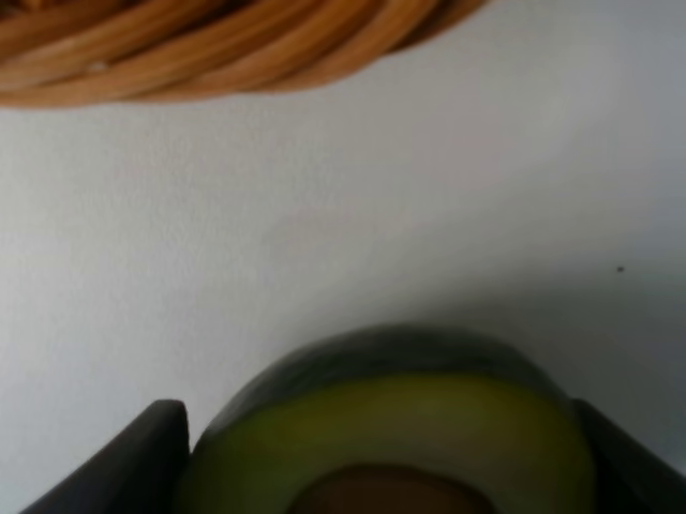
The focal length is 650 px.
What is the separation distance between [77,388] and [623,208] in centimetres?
12.0

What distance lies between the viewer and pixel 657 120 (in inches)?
4.72

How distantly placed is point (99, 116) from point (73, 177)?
0.014 metres

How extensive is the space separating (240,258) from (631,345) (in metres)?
0.081

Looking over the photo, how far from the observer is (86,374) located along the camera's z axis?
5.72 inches

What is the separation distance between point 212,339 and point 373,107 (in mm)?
60

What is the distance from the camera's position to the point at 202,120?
126 mm

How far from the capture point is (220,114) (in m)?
0.125

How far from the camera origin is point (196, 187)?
0.130m

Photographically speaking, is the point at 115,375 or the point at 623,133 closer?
the point at 623,133

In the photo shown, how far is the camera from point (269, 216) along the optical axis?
0.131 meters

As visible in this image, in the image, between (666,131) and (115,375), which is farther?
(115,375)

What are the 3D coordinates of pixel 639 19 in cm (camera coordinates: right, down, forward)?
(5.2, -4.2, 11.6)

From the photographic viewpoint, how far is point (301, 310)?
136 millimetres

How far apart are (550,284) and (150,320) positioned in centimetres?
8.3

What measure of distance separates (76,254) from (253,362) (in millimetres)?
43

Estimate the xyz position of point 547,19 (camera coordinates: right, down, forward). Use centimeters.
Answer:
(3.6, -4.2, 11.6)

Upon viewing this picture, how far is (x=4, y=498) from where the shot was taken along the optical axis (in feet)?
0.515

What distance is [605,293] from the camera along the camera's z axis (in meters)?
0.131

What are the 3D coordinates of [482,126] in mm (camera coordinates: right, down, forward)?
(26, -25, 122)
